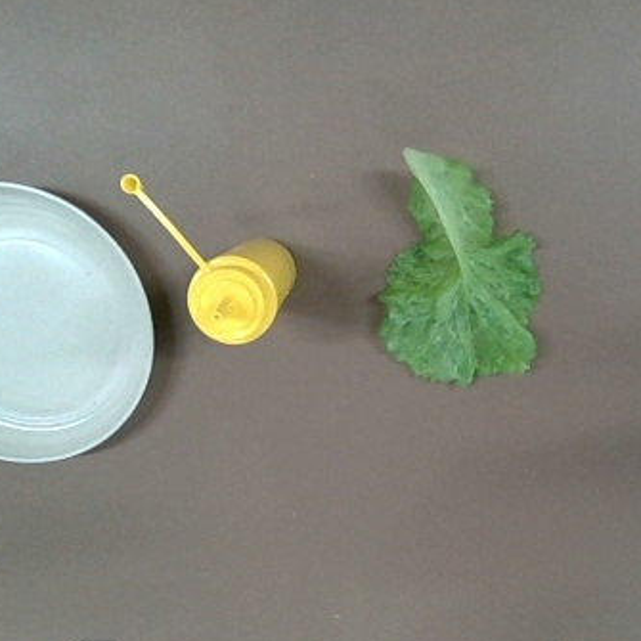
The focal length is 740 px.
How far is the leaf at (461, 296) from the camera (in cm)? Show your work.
True size ≈ 13.7 cm
Opposite edges: (447, 380), (481, 186)
Apparent size = √((481 − 447)² + (380 − 186)²) = 197 px
Distance = focal length × true size ÷ apparent size = 740 × 13.7 ÷ 197 = 51.5 cm
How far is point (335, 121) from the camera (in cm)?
49.9
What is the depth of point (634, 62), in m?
0.490
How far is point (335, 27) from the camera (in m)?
0.483
